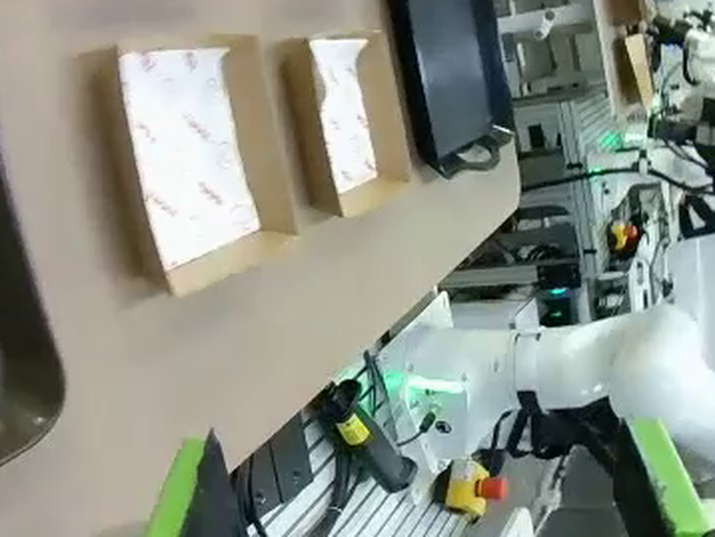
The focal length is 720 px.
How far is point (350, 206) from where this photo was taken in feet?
1.98

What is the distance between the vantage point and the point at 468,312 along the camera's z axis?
2.44 meters

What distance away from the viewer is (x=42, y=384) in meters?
0.33

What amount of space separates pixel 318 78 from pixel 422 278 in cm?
29.4

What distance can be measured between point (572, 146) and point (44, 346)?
7.442 ft

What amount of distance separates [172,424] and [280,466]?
0.33 meters

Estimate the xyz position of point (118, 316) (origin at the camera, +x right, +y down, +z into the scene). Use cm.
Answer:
(-13.7, 2.9, 40.0)

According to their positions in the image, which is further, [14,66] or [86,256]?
[86,256]

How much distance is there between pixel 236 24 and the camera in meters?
0.51

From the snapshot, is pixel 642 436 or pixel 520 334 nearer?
pixel 642 436

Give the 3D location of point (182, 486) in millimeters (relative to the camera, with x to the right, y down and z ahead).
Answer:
(-30, 37, 118)

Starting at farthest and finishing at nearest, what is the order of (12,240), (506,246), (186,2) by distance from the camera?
(506,246) > (186,2) > (12,240)

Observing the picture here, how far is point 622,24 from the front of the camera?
93.01 inches

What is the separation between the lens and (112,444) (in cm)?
38.6

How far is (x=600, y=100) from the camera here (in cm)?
255.8

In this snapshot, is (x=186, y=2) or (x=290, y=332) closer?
(x=186, y=2)

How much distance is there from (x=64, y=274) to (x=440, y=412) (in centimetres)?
72.7

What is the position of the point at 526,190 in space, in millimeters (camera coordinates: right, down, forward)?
(582, -267, 2446)

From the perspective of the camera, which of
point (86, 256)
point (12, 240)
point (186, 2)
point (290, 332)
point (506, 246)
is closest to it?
point (12, 240)

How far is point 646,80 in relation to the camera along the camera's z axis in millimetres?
2416

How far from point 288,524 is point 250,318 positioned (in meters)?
0.34

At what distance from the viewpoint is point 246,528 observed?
0.68 m

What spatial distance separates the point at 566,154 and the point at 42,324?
88.80 inches
